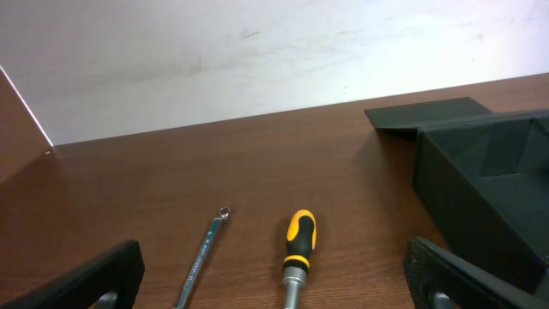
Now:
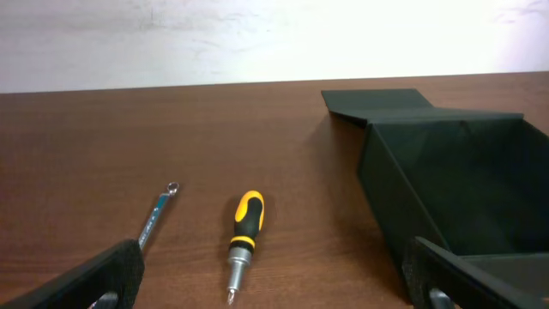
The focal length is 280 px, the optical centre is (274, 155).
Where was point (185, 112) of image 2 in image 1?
[233, 143]
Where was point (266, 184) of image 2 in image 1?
[316, 204]
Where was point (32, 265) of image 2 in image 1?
hidden
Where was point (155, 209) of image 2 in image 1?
[209, 232]
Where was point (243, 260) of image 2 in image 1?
[298, 280]
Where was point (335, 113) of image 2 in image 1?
[382, 129]
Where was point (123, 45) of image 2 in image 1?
[176, 89]
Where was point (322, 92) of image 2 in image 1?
[366, 111]
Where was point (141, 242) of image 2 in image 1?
[197, 265]
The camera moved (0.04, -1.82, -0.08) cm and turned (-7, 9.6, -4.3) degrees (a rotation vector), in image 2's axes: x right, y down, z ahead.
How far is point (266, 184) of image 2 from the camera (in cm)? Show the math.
Match in image 1: (316, 204)
Lens distortion: small
With the camera's turn undone = (316, 204) rotated by (7, -9.6, 4.3) degrees = (266, 170)
Parallax in y = 170 - 184 = -14 px
Pixels from centre = 170 - 155 = 15 px
Depth = (focal length * move down - pixels from centre * move ahead) / parallax = (280 * (-1.82) - 15 * (-0.08)) / (-14) = (-509.6 - (-1.2)) / (-14) = -508.4 / (-14) = 36.3 cm
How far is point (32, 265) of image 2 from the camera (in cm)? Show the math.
Match in image 1: hidden, so can't triangulate
Depth ~ 27.3 cm
